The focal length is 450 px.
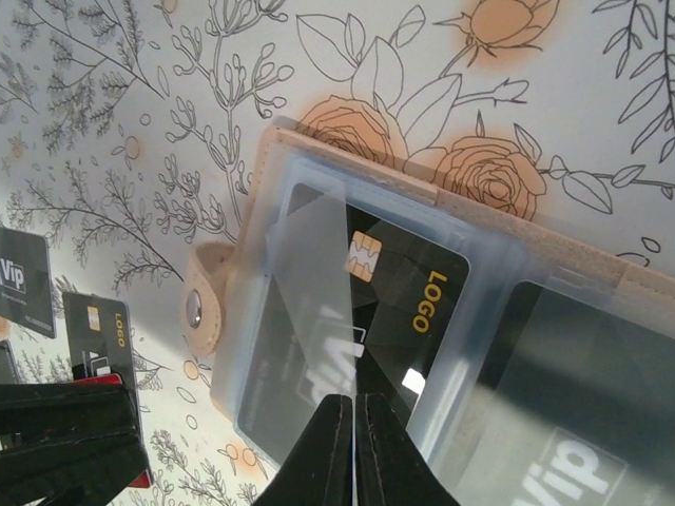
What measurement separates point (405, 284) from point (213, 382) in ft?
0.311

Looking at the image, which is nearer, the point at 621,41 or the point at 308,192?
the point at 621,41

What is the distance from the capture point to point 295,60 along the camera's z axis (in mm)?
131

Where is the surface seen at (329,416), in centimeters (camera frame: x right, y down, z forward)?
(-0.1, 2.9, 8.0)

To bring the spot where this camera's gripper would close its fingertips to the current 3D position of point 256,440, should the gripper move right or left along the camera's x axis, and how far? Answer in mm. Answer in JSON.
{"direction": "left", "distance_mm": 31}

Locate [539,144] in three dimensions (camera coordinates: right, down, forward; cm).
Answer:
(4.5, -2.4, 9.9)

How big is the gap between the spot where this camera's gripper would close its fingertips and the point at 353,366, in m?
0.025

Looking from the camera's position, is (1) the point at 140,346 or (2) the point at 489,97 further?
(1) the point at 140,346

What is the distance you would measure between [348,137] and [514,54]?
0.151 feet

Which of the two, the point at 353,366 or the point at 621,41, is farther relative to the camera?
the point at 353,366

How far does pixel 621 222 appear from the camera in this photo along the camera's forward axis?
0.301 feet

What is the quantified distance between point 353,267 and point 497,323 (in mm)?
37

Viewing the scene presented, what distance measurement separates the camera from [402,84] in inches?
4.50

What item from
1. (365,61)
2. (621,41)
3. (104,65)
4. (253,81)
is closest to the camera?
(621,41)

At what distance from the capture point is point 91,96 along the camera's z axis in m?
0.189

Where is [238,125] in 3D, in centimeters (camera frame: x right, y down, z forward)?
(-3.1, -4.1, 14.6)

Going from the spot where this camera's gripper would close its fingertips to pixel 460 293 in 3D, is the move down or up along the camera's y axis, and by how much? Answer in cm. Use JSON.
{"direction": "up", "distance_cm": 2.6}

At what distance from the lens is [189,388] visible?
18.0 cm

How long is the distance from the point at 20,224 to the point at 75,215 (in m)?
0.056

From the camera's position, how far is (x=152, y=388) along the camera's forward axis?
7.66 inches

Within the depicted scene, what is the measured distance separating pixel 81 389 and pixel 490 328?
0.113 meters

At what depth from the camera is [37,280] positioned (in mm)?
237

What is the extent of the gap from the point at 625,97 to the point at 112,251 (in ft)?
0.625

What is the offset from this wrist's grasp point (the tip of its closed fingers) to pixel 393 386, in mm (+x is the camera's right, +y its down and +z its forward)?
(9, -1, 18)

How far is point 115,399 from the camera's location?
13.3 cm

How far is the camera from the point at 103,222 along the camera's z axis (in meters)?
0.196

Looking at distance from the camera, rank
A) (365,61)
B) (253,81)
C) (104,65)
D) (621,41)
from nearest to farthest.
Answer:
(621,41), (365,61), (253,81), (104,65)
